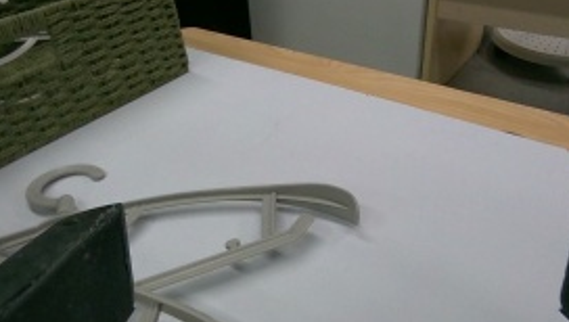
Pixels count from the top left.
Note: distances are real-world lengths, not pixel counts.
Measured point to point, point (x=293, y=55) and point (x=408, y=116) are 22 centimetres apart.
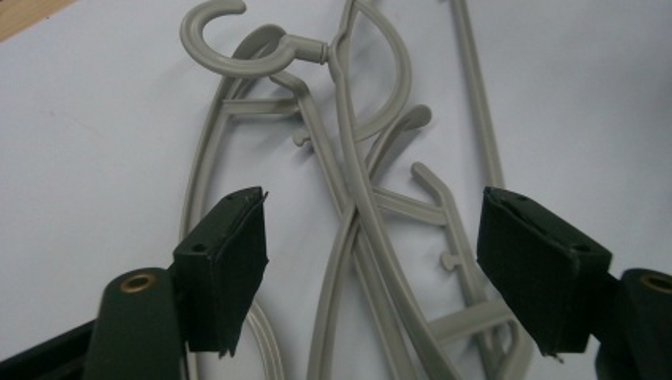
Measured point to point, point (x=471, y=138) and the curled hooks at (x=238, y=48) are 16 centimetres apart.
